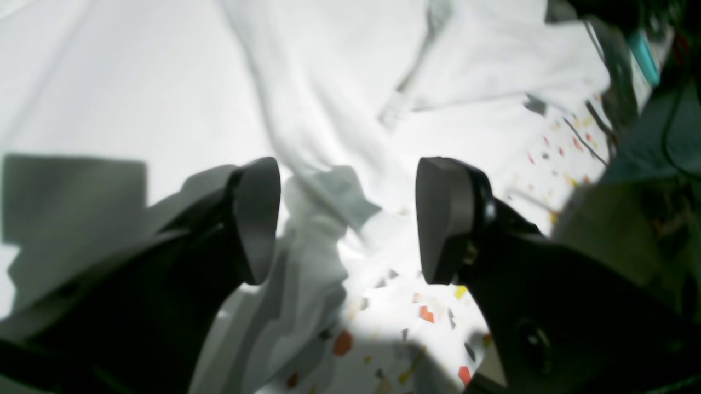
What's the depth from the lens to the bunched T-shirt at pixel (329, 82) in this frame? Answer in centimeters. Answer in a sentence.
The bunched T-shirt at pixel (329, 82) is at a depth of 18.9 cm.
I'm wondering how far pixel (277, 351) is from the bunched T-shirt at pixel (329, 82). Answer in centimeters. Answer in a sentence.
Measured point to point, the bunched T-shirt at pixel (329, 82) and pixel (277, 351) are 16.1 cm apart.
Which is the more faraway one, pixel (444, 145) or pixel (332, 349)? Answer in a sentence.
Comparing pixel (444, 145) with pixel (332, 349), the object at greater depth is pixel (444, 145).
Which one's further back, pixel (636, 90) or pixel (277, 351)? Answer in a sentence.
Of pixel (636, 90) and pixel (277, 351), the one farther from the camera is pixel (636, 90).
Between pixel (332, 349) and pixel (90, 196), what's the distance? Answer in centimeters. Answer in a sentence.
Taking depth into account, pixel (332, 349) and pixel (90, 196) are 14.7 cm apart.
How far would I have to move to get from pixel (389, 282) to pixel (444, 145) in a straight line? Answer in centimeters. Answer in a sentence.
The segment joining pixel (389, 282) and pixel (444, 145) has a length of 10.9 cm.
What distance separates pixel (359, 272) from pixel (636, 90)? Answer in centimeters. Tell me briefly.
As the crow flies, pixel (359, 272) to pixel (636, 90) is 39.9 cm.
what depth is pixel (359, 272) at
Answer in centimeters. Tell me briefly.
Looking through the camera, pixel (359, 272) is about 18.6 cm away.
